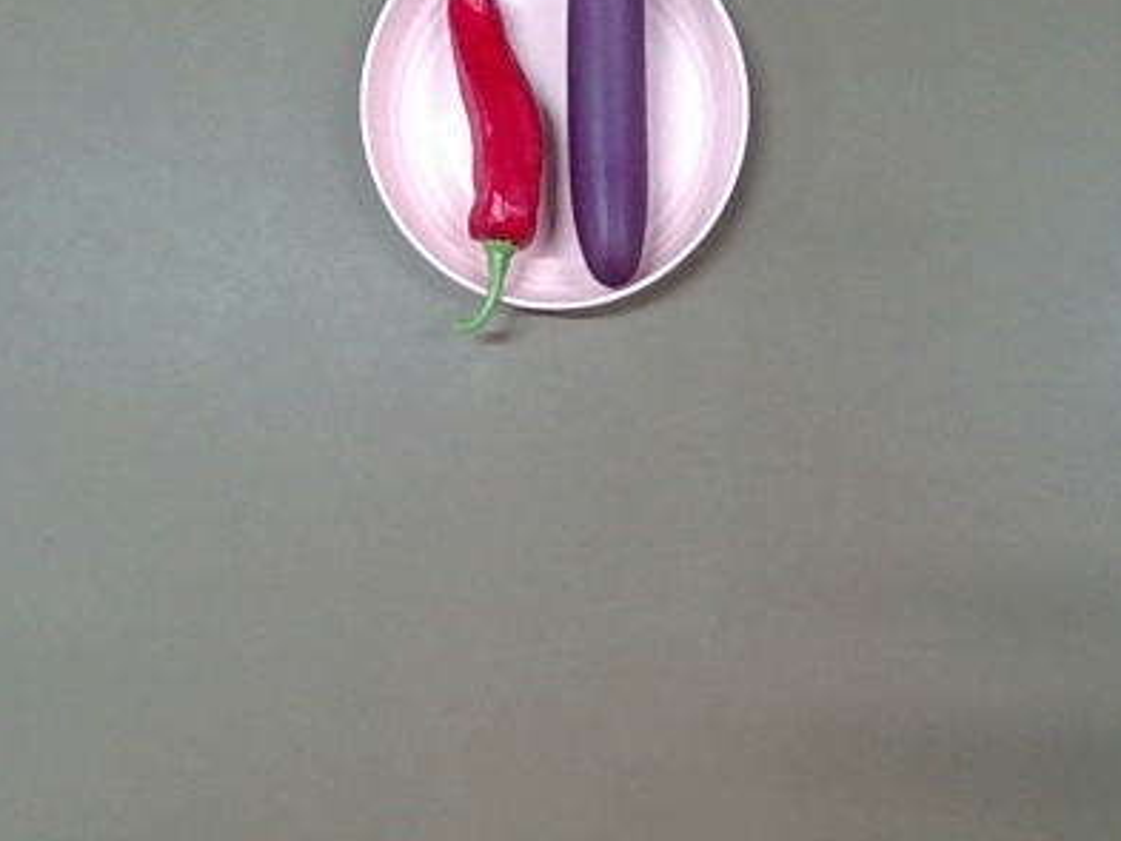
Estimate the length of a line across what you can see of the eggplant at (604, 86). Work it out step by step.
Actual size ≈ 3.8 cm
Edges: (569, 86), (646, 86)
Size in the image = 646 - 569 = 77 px
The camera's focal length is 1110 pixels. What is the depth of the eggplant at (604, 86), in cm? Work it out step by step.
Depth = focal length · actual size / size in the image = 1110 · 3.8 / 77 = 54.8 cm
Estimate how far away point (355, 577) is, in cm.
62.4
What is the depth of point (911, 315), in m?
0.599
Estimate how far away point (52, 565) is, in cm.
62.5
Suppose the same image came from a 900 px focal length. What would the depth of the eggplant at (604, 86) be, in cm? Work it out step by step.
Depth = focal length · actual size / size in the image = 900 · 3.8 / 77 = 44.4 cm
